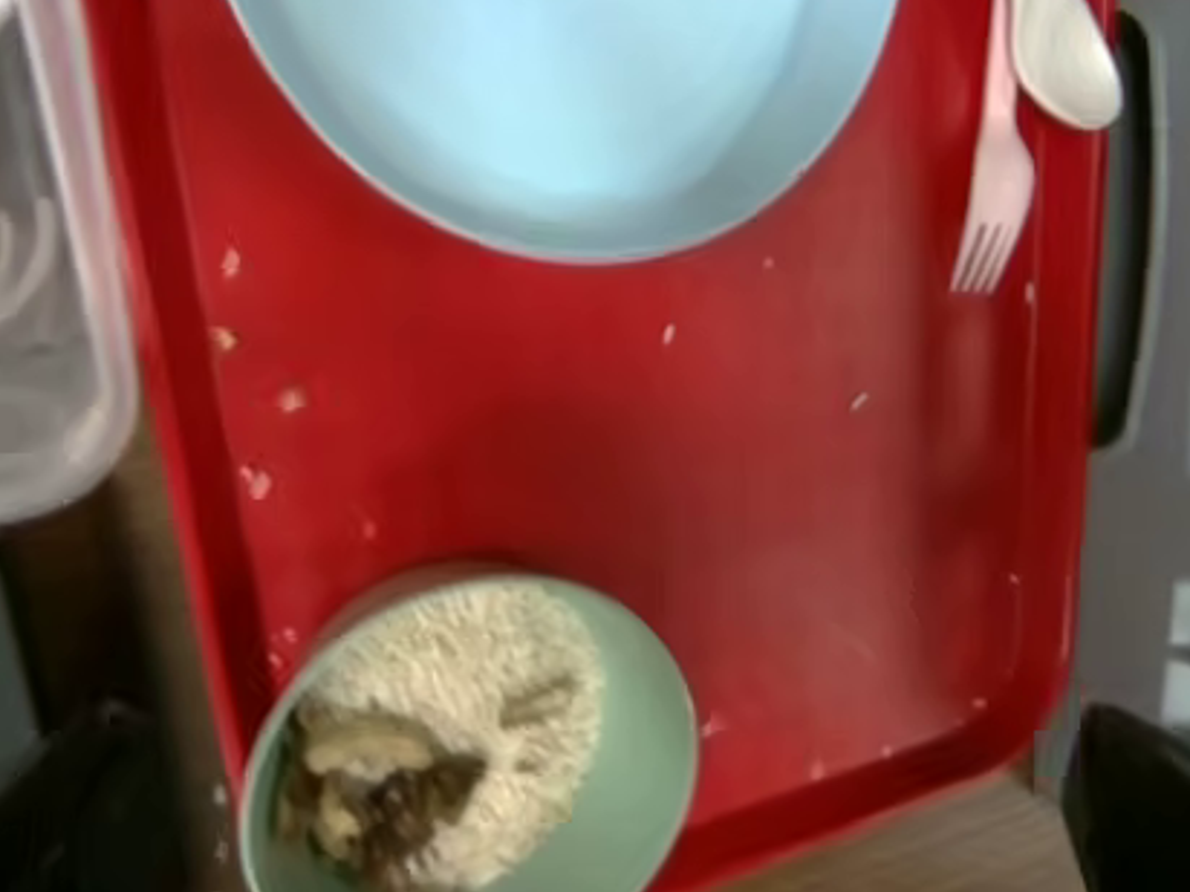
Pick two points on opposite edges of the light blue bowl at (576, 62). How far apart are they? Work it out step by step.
Real size ~ 16.1 cm
Edges: (275, 80), (867, 80)
Size in the image = 867 - 275 = 592 px
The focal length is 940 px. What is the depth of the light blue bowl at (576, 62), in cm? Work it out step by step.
Depth = focal length * real size / size in the image = 940 * 16.1 / 592 = 25.6 cm
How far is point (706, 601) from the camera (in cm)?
30.8
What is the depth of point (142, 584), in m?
0.244
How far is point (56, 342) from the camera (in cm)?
22.0
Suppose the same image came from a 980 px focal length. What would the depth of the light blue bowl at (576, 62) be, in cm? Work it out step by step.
Depth = focal length * real size / size in the image = 980 * 16.1 / 592 = 26.7 cm
